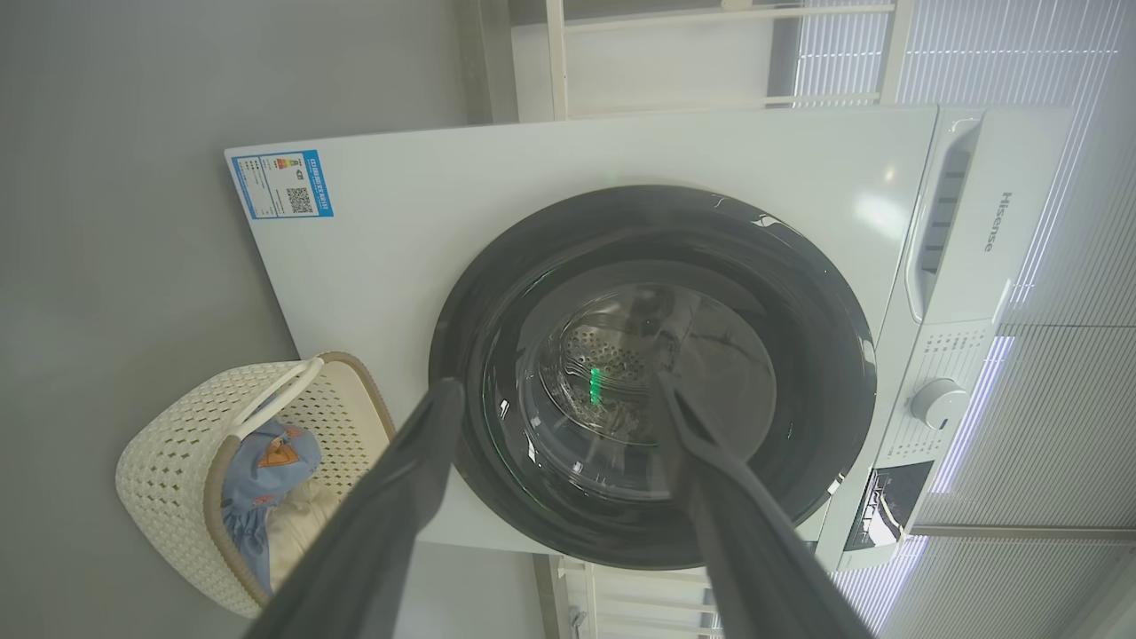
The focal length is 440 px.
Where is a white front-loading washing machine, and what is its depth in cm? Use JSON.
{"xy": [491, 256], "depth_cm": 42.8}
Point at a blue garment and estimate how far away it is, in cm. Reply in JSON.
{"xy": [262, 476], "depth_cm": 43.9}
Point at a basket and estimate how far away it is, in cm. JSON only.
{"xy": [175, 460], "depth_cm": 35.6}
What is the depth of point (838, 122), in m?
0.367
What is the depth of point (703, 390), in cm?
51.0
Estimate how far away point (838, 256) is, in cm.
41.3
